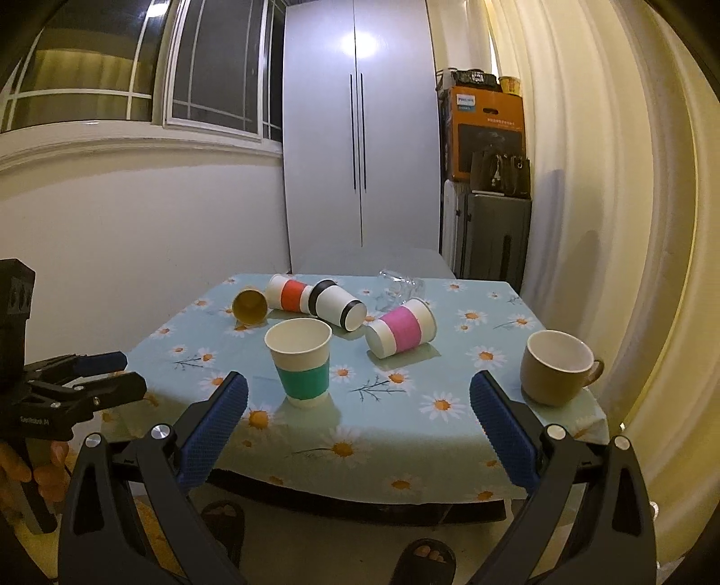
Give me the longest visible dimension of the teal-sleeved paper cup seen at <308, 376>. No need to be exact. ~11 cm
Width of the teal-sleeved paper cup seen at <308, 376> please. No need to be exact. ~6 cm
How far is the pink-sleeved cup seen at <408, 326> located from the teal-sleeved paper cup seen at <308, 376>? No need to be exact. ~17 cm
depth of the pink-sleeved cup seen at <408, 326>
No need to be exact. ~39 cm
closest to cam between the wardrobe and the brown mug seen at <566, 358>? The brown mug
